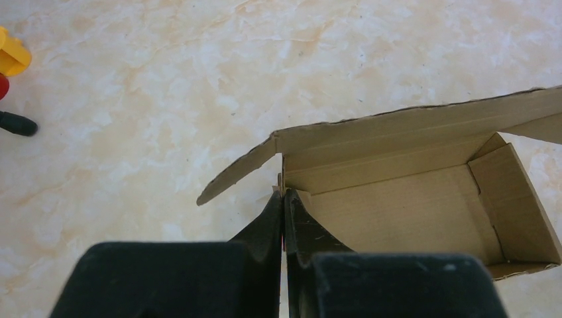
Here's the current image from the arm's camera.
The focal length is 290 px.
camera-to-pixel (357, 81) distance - 30 centimetres
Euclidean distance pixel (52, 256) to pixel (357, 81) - 33 centimetres
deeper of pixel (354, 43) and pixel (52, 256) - pixel (354, 43)
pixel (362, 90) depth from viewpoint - 30 centimetres
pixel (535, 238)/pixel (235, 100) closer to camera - pixel (535, 238)
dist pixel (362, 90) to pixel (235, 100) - 13 centimetres
